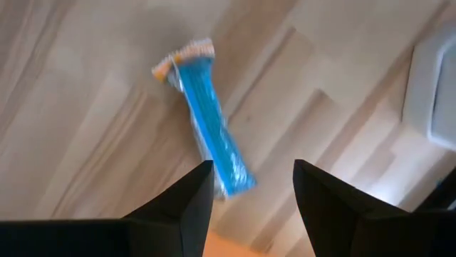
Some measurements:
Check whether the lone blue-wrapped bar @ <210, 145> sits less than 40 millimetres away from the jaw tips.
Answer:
No.
